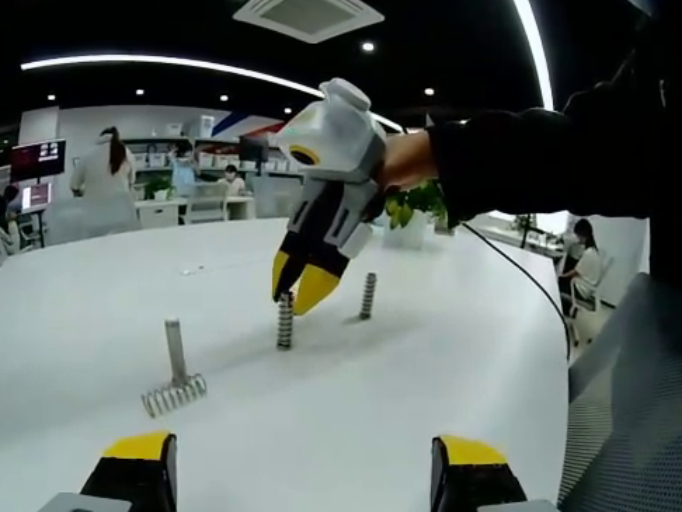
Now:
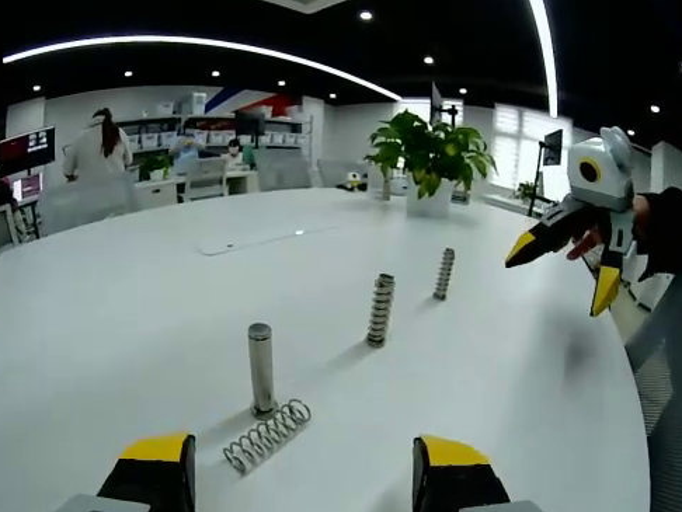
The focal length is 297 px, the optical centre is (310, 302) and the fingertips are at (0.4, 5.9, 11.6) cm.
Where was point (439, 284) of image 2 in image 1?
[364, 304]
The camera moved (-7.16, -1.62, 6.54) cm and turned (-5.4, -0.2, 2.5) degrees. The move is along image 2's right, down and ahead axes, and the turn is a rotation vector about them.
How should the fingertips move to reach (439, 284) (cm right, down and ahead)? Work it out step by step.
Same point in image 1: (364, 304)
Lens distortion: too large to triangulate
Depth by eye ≈ 30.9 cm
Right of the camera ≈ 14.4 cm
Down from the camera ≈ -2.0 cm
Offset = (right, down, depth) − fingertips = (14.4, -2.0, 30.9) − (0.4, 5.9, 11.6) = (14.0, -7.9, 19.3) cm
Between the fingers? no
